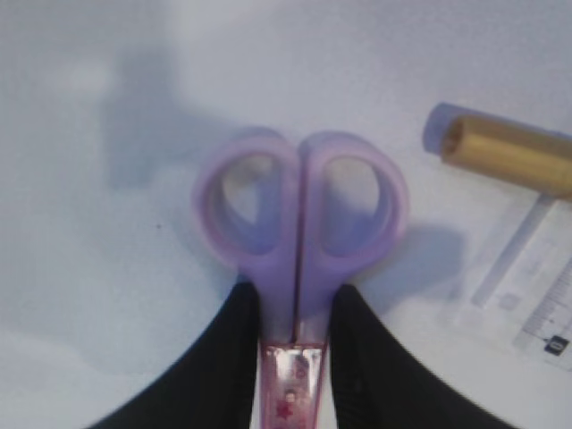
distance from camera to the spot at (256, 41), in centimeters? 10.1
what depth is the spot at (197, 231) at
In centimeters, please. 11.2
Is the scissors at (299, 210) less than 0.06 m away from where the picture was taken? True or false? False
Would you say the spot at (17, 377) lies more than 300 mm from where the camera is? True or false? False
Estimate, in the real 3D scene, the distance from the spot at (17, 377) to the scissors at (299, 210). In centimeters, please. 9.6
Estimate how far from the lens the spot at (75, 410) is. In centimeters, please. 13.2
